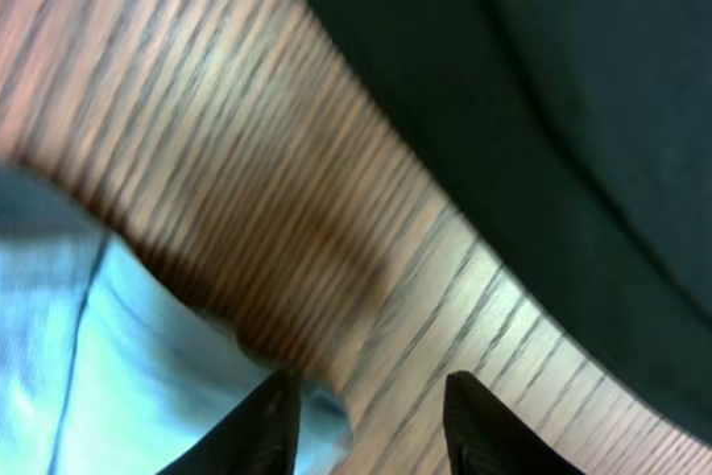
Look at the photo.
**Relative to the gripper's current aim, how far over and up or down is the black cloth @ <592, 116>, in centimetres?**
5.5 to the right, 5.4 up

**How much reach is still needed along the approach axis to get level with the black cloth @ <592, 116>, in centimetres? Digits only.**
3.7

